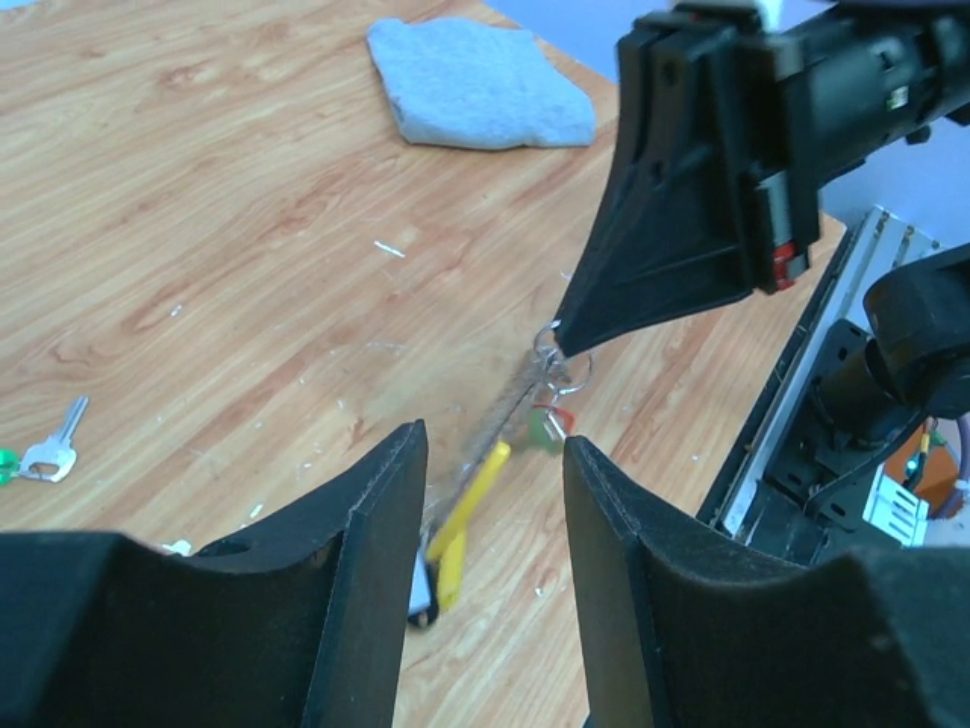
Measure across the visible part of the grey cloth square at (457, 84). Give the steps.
True span ≈ 19.1 cm
Endpoints: (384, 84), (573, 84)
Span in the image = 573 − 384 = 189 px
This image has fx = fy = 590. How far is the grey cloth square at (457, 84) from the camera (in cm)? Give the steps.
Depth = focal length × true span ÷ span in the image = 590 × 19.1 ÷ 189 = 59.6 cm
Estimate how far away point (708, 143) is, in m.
0.20
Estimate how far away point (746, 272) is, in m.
0.23
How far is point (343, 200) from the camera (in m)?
0.47
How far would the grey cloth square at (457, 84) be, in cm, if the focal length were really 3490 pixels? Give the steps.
Depth = focal length × true span ÷ span in the image = 3490 × 19.1 ÷ 189 = 352.7 cm
